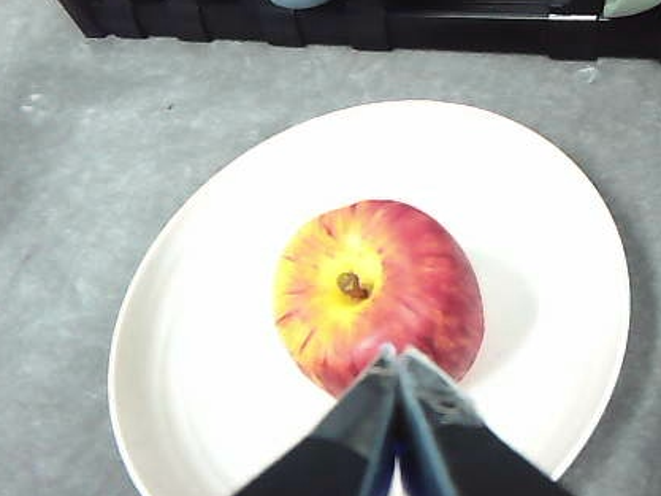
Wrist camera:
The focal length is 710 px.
Question: The spot at pixel (251, 72) farther than the plate @ (544, 267) by? Reply in plain English.
Answer: The range offset of the spot at pixel (251, 72) beyond the plate @ (544, 267) is 13.9 cm.

Question: Report the depth value at the spot at pixel (22, 189). Reply in plain English.
Answer: Looking through the camera, the spot at pixel (22, 189) is about 41.7 cm away.

Question: What's the range from the camera to the spot at pixel (436, 3)? Reply in plain English.
Answer: The spot at pixel (436, 3) sits 38.5 cm from the camera.

Question: closer to camera: the spot at pixel (29, 137) or the spot at pixel (603, 408)? Reply in plain English.
Answer: Looking at the spot at pixel (29, 137) and the spot at pixel (603, 408), the camera sits closer to the spot at pixel (603, 408).

Question: Tell which is farther away: the spot at pixel (463, 148) or the spot at pixel (484, 48). Reply in plain English.
Answer: Between the spot at pixel (484, 48) and the spot at pixel (463, 148), the one that lies farther from the camera is the spot at pixel (484, 48).

Question: How far is the spot at pixel (29, 137) away from the plate @ (544, 267)? Reply in plain English.
Answer: The Euclidean distance from the spot at pixel (29, 137) to the plate @ (544, 267) measures 32.0 cm.

